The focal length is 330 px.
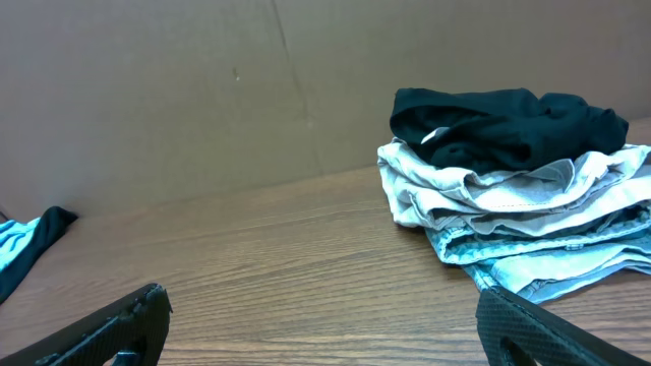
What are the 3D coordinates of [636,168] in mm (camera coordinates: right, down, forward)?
(284, -12, 296)

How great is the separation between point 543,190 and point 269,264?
0.323m

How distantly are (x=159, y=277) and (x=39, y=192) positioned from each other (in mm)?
534

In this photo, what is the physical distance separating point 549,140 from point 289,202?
1.316 feet

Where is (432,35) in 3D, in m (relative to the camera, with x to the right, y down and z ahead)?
(0.171, -0.227, 0.508)

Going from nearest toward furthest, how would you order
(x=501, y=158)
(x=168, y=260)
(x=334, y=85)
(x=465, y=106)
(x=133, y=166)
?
(x=501, y=158) → (x=465, y=106) → (x=168, y=260) → (x=334, y=85) → (x=133, y=166)

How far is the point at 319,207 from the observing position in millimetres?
538

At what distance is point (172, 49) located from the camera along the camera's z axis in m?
0.560

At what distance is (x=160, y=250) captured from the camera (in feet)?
1.809

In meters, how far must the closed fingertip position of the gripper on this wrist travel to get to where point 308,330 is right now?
0.255

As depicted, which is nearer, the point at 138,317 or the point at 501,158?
the point at 138,317

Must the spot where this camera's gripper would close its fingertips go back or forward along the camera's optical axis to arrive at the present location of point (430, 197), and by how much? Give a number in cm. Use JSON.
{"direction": "forward", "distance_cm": 23.7}

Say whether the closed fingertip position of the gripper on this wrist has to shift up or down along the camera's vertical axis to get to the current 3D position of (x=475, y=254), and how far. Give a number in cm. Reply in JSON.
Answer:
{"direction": "down", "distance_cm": 3.5}

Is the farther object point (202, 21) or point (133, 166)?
point (133, 166)

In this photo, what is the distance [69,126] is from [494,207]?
775mm

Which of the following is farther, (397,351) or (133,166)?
(133,166)

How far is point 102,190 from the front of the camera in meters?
0.743

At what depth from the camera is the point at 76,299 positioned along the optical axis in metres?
0.483

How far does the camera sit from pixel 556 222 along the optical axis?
0.955ft

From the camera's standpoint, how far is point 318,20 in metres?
0.514

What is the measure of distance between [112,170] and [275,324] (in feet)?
1.885

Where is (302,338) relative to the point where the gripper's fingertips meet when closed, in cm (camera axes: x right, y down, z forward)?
(-1.9, 11.6, 22.2)

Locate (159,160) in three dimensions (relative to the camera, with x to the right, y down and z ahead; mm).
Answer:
(-338, -44, 681)

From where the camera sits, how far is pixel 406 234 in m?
0.419

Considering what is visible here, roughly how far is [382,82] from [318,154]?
0.576 ft

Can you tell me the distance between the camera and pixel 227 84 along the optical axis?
0.582m

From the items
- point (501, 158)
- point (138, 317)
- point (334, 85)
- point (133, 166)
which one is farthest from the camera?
point (133, 166)
